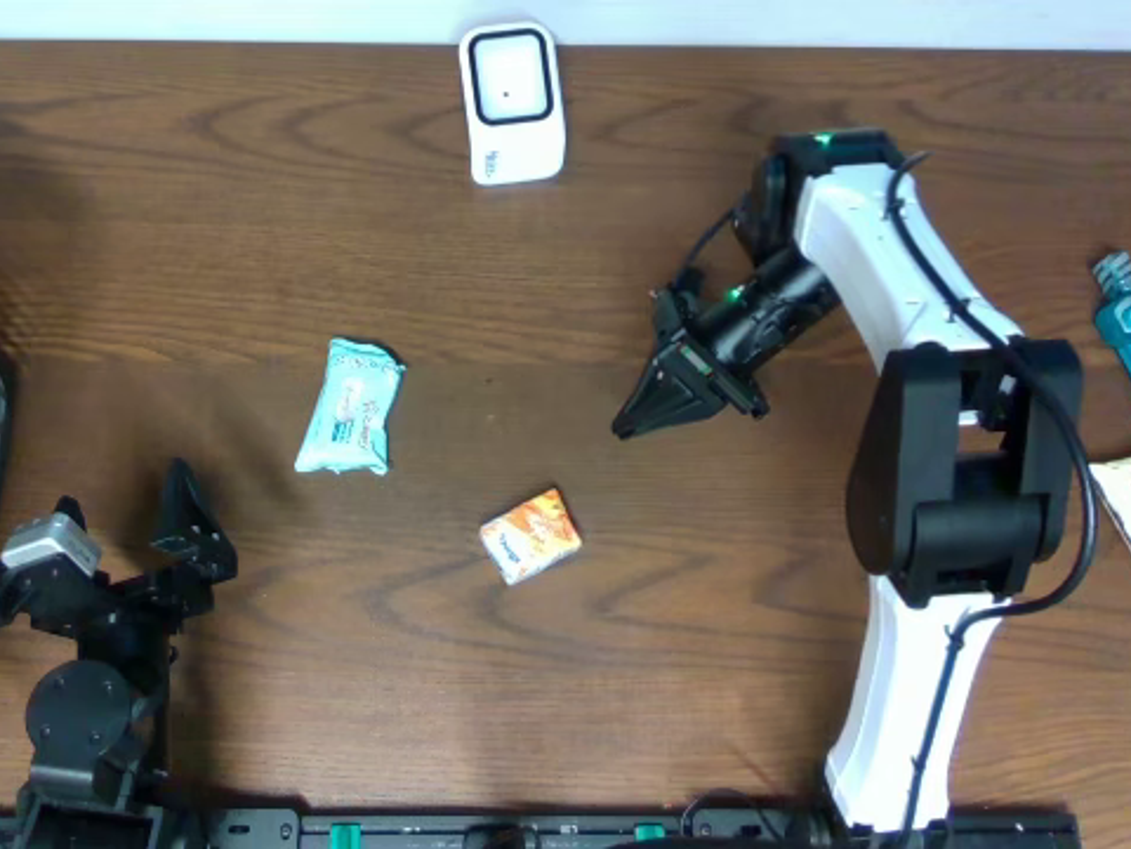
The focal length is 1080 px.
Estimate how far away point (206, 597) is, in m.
0.711
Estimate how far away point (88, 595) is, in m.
0.681
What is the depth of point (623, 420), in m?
0.820
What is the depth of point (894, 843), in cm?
67.5
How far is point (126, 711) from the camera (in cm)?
58.4
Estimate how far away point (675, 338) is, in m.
0.751
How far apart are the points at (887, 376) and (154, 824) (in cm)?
48.1
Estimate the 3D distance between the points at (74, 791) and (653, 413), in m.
0.464
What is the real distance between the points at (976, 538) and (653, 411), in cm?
28.0
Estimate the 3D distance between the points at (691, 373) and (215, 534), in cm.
34.9
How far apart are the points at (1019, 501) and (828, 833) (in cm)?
27.7
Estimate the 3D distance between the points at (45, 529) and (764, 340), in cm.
51.3
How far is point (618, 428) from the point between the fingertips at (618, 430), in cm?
0.9
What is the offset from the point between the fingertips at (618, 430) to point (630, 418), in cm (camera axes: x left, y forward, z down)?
-0.6, -1.9, -0.9
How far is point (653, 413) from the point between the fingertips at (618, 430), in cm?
4.1
